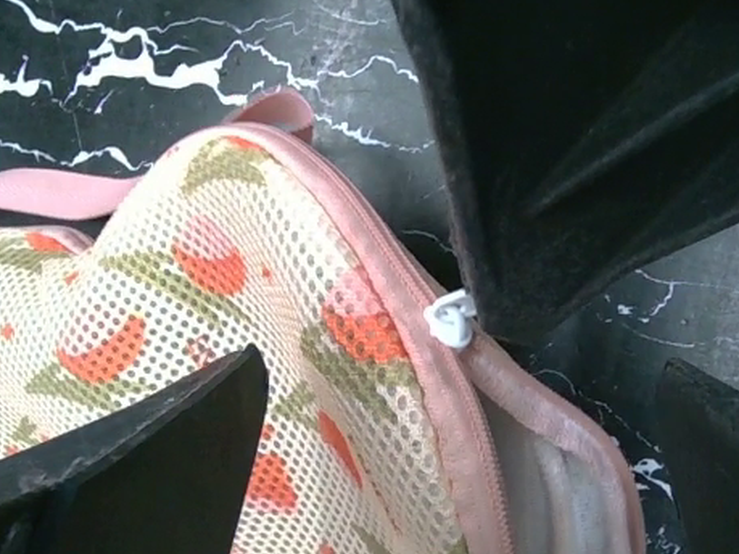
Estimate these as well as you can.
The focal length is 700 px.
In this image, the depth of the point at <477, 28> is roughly 8 cm.
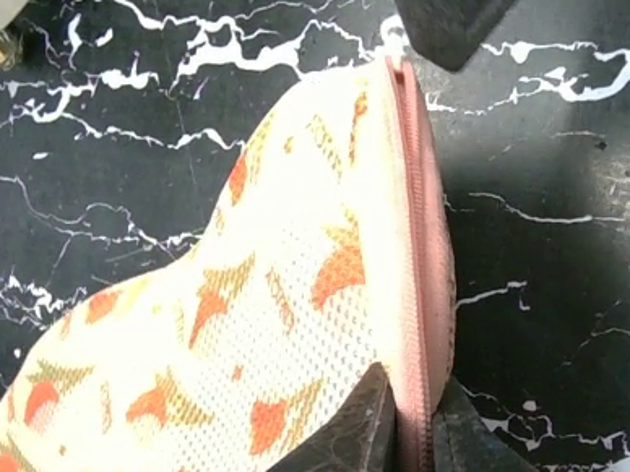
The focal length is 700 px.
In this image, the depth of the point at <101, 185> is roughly 35 cm.
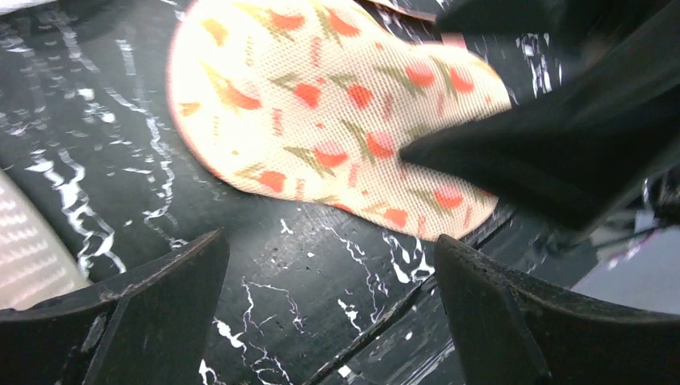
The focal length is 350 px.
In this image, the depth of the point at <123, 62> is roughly 26 cm.
